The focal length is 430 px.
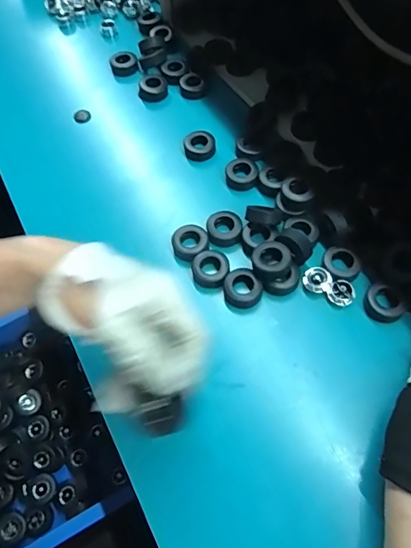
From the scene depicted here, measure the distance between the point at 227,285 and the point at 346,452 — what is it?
175 millimetres

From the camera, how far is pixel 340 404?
0.352 metres

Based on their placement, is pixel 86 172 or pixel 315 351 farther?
pixel 86 172

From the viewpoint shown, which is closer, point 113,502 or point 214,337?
point 214,337

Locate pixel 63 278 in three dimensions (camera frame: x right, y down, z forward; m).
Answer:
(-0.087, 0.003, 0.265)

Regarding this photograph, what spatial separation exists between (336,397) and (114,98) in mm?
468

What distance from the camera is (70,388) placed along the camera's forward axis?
25.27 inches

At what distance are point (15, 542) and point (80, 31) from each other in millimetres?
717

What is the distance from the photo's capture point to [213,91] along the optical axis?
0.555m

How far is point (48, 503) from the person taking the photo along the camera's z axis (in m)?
0.579

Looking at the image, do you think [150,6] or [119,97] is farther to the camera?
[150,6]

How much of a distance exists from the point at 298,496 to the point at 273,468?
0.028 meters

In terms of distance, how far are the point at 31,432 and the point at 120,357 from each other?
17.22 inches

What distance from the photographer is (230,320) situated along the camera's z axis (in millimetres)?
410

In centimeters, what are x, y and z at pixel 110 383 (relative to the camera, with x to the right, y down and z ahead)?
(-6.4, 7.4, 29.0)

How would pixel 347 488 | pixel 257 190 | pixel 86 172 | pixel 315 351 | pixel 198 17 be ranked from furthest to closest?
pixel 198 17 → pixel 86 172 → pixel 257 190 → pixel 315 351 → pixel 347 488

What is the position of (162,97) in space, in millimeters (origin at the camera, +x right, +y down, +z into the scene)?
(-56, -234, 567)

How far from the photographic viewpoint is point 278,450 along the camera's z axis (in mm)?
353

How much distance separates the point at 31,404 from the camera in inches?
24.47

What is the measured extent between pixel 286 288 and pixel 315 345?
0.195 feet

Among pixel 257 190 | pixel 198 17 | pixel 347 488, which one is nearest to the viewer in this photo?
pixel 347 488

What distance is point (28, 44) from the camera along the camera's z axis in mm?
711

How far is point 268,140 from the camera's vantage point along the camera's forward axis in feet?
1.649
